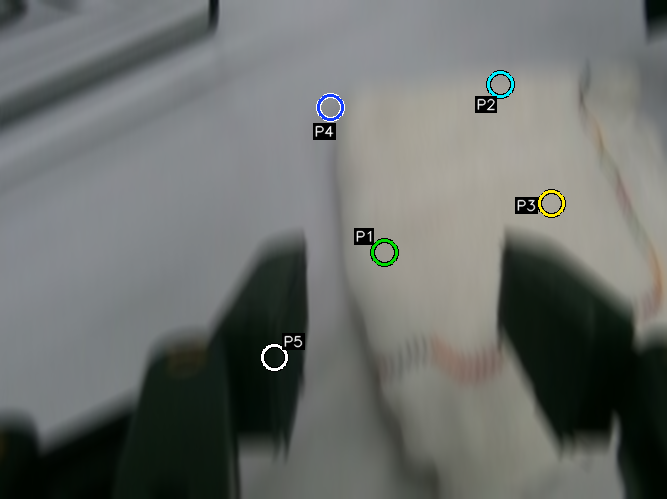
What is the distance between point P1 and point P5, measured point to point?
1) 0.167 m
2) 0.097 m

2

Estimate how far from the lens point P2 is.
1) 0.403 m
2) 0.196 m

2

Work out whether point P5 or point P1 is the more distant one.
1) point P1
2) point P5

1

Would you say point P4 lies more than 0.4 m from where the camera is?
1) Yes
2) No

2

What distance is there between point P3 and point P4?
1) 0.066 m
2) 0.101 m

2

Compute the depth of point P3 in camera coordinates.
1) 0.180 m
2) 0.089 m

1

